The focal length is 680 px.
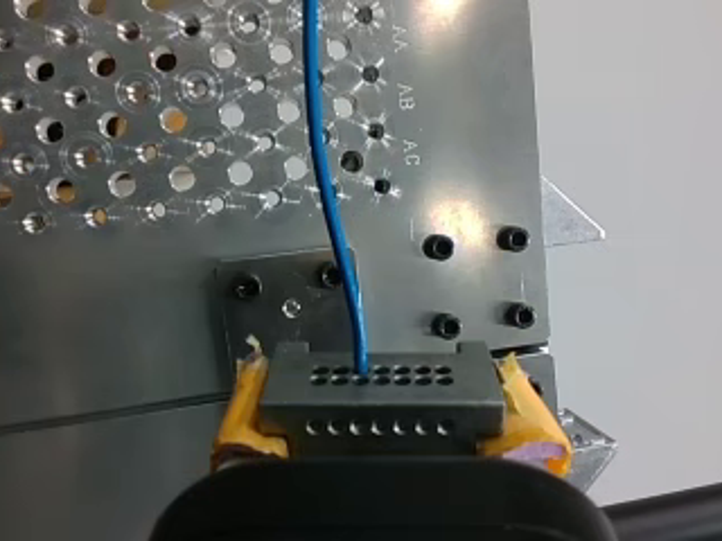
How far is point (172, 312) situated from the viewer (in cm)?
24.3

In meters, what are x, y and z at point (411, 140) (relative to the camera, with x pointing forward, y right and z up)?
(0.250, 0.019, 0.048)

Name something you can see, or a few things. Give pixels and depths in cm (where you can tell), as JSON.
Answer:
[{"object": "connector", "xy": [382, 384]}, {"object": "bench", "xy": [28, 327], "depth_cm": 23.6}, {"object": "blue cable", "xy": [326, 170]}]

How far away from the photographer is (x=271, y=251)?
246mm

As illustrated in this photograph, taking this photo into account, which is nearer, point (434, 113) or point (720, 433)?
point (434, 113)

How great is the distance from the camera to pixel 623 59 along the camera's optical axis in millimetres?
282

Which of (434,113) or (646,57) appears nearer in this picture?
(434,113)

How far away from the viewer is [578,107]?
28.3 centimetres

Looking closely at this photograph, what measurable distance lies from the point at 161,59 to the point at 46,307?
0.094m

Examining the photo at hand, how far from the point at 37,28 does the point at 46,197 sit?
2.16 inches

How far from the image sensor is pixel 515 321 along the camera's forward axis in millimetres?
260

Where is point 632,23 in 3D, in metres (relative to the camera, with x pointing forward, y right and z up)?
(0.278, 0.110, 0.100)

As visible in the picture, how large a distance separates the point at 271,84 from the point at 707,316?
0.221m

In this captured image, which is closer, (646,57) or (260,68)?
(260,68)

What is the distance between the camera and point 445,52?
24.9 centimetres

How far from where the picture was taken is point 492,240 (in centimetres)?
25.9

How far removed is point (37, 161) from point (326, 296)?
4.22 inches

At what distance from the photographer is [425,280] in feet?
0.841
